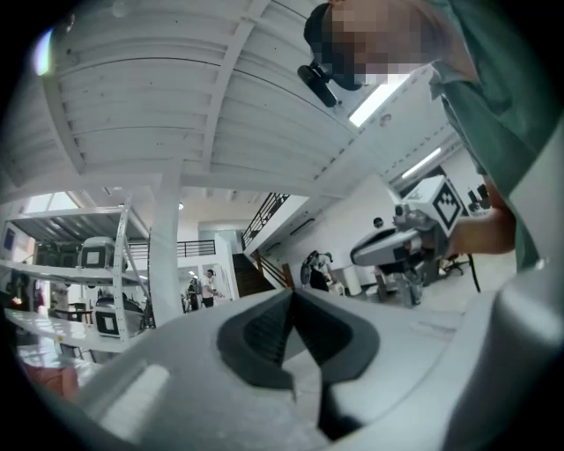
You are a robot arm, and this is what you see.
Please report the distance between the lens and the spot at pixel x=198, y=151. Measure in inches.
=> About 55.1 in
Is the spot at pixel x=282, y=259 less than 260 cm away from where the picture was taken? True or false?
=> False
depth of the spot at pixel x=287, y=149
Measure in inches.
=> About 72.0 in
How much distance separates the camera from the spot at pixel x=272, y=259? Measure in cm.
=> About 635.5 cm
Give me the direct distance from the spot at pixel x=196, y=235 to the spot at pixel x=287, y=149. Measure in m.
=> About 6.440 m
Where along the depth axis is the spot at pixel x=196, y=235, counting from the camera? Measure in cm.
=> About 599.1 cm
